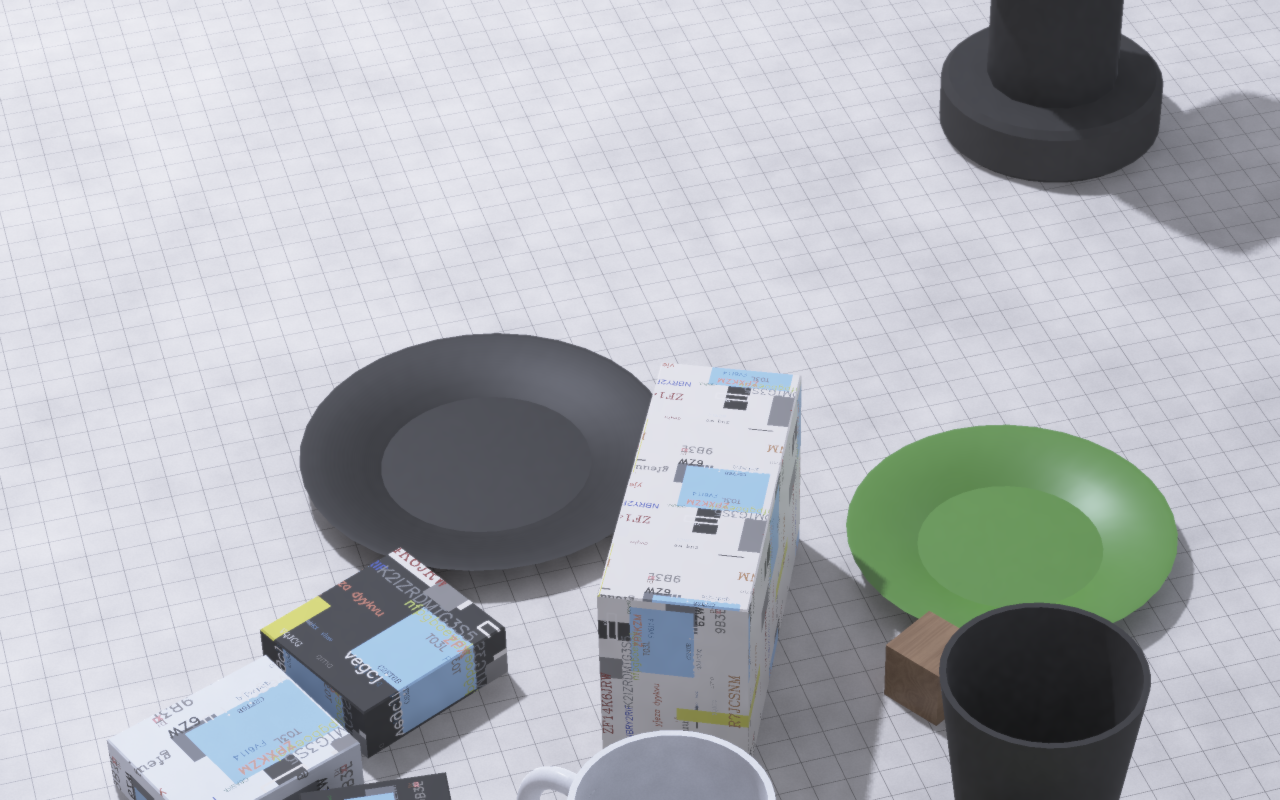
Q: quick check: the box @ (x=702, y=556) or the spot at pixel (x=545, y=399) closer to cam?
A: box @ (x=702, y=556)
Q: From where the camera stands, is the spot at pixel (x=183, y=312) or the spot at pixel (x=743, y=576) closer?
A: spot at pixel (x=743, y=576)
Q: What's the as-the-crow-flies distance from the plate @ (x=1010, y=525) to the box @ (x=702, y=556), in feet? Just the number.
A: 0.7
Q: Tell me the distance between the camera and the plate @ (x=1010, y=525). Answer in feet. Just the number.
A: 5.4
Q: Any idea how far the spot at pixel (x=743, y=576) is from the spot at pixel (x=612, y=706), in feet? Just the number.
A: 0.3
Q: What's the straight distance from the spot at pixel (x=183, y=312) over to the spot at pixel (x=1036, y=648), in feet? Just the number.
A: 1.8
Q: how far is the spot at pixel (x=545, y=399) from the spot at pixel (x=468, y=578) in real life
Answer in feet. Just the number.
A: 0.4
